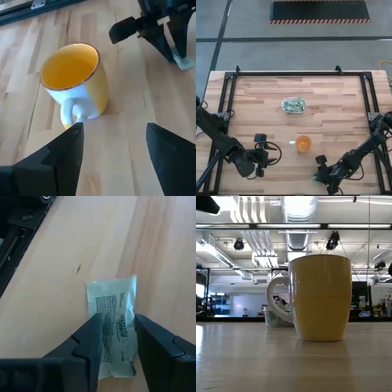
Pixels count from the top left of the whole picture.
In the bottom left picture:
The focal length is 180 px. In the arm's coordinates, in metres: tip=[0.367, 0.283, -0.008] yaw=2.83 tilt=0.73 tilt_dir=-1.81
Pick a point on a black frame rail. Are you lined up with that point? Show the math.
Black frame rail: pixel (3, 272)
Going straight down, the gripper lands at: (121, 323)
Offset right in the image ≈ -0.079 m
Offset up in the image ≈ 0.033 m
Image right, in the arm's axes = (cos(yaw), sin(yaw)) = (cos(2.83), sin(2.83)) = (-0.952, 0.307)
Image up, in the arm's axes = (-sin(yaw), cos(yaw)) = (-0.307, -0.952)
Move = offset right * image right + offset up * image up = -0.079 * (-0.952, 0.307) + 0.033 * (-0.307, -0.952) = (0.065, -0.056) m
New position = tip + move = (0.367, 0.283) + (0.065, -0.056) = (0.432, 0.227) m
Length of the move = sqrt(0.065^2 + (-0.056)^2) = 0.086 m
Lined up (within 0.02 m)? 0.086 >= 0.02, so no
